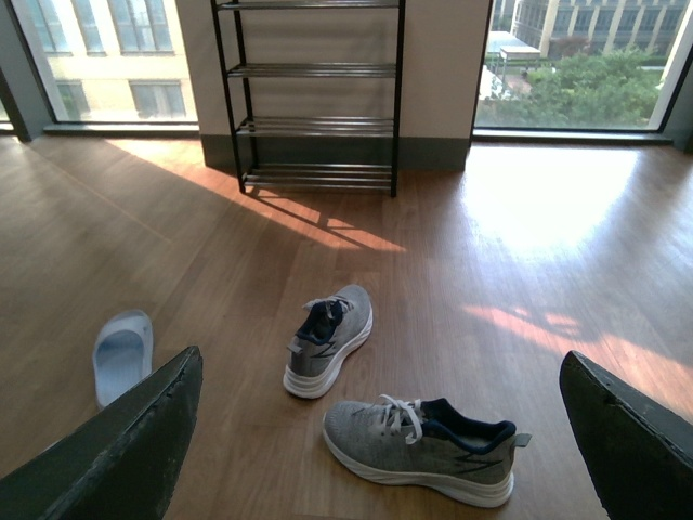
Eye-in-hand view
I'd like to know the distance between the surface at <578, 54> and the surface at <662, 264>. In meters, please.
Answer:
Approximately 1.051 meters
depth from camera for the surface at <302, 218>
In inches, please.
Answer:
Approximately 47.7 inches
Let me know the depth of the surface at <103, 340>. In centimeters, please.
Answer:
Approximately 76.7 centimeters
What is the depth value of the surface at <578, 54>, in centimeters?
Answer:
Approximately 164.9 centimeters
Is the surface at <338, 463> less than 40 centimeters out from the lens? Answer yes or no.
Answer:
No
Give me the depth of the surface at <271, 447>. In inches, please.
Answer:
Approximately 25.0 inches
